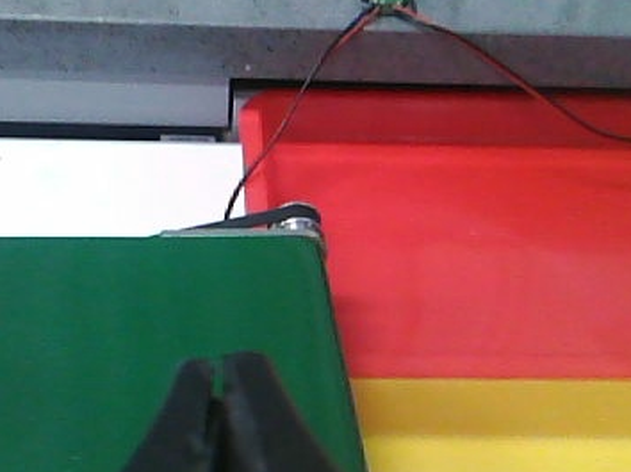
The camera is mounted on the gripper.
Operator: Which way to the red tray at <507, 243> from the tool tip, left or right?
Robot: To grasp the red tray at <507, 243>, the jaws have to slide right.
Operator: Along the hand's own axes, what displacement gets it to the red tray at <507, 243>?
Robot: The hand-frame displacement from the fingertips to the red tray at <507, 243> is 16.4 centimetres right, 14.3 centimetres down and 37.8 centimetres forward.
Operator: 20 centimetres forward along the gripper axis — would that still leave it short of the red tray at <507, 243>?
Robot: Yes
